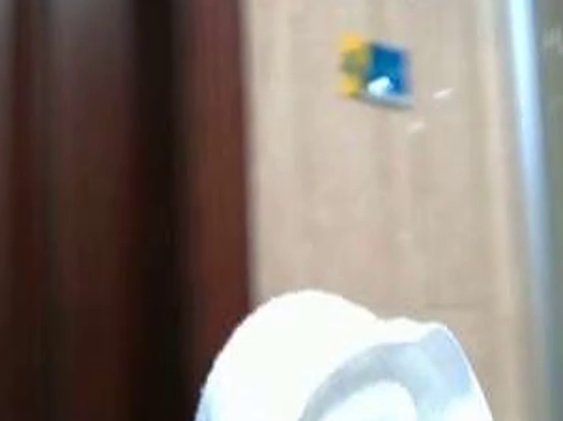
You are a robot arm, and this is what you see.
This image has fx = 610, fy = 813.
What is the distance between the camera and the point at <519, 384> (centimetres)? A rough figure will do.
It's 94 cm away.

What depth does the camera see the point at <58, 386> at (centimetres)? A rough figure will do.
Roughly 65 cm from the viewpoint.

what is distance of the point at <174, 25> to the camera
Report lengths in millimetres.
Roughly 723 mm from the viewpoint.

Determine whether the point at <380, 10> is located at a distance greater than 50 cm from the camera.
yes

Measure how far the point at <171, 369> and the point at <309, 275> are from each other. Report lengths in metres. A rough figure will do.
roughly 0.18 m

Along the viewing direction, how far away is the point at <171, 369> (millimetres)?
The point at <171, 369> sits about 675 mm away.

